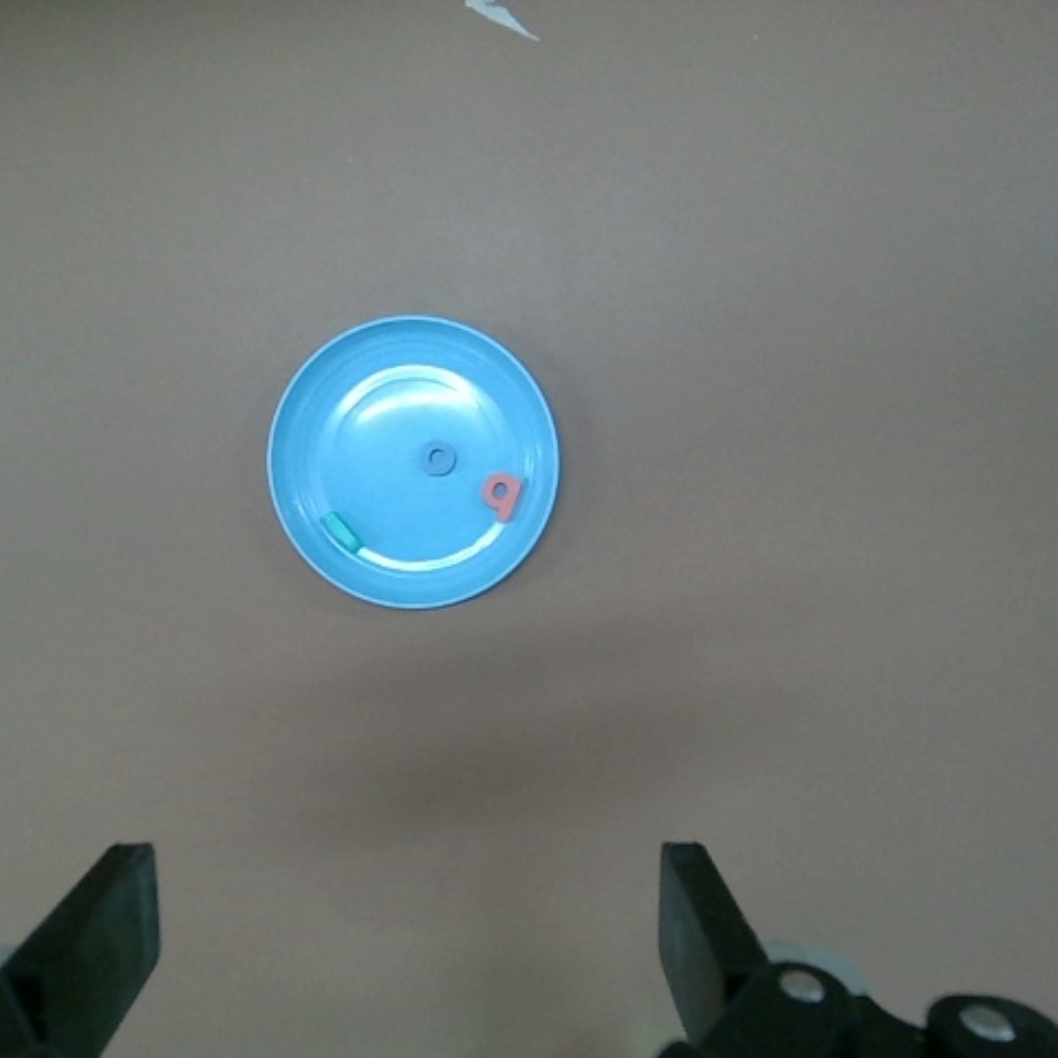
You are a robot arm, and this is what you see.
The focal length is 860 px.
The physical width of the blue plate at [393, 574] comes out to 20.1 cm.
